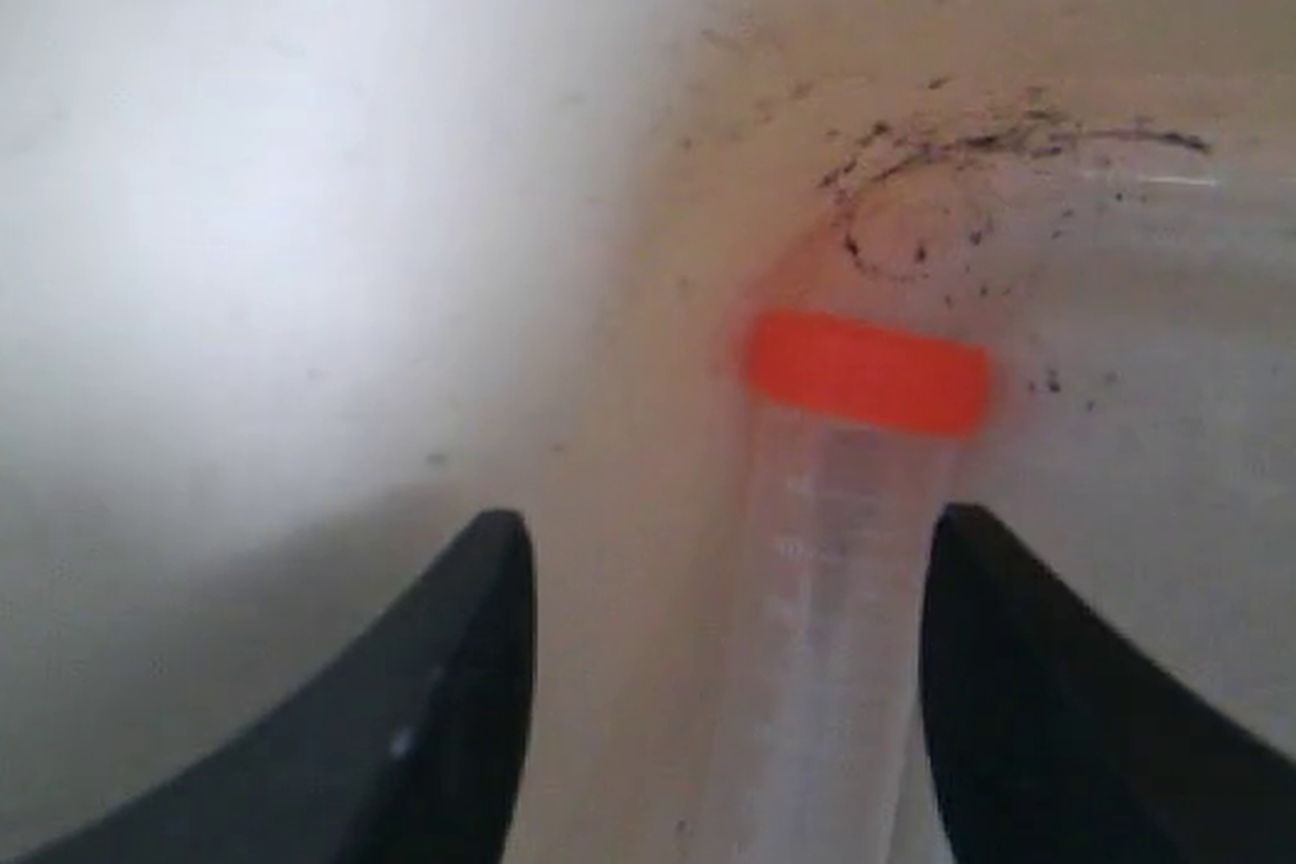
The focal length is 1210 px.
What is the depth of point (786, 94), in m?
0.152
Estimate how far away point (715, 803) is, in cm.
18.4
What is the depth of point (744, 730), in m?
0.182
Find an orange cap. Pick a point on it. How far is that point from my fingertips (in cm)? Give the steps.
Where the fingertips would meet: pixel (730, 593), depth ≈ 12.0 cm
Orange cap: pixel (862, 371), depth ≈ 16.3 cm
Ahead = object depth − fingertip depth = 16.3 − 12.0 = 4.3 cm
Right of the fingertips ≈ 1.8 cm
Down from the fingertips ≈ -1.8 cm
Straight-line distance = √(ahead² + right² + down²) = √(4.3² + 1.8² + (-1.8)²) = 5.0 cm
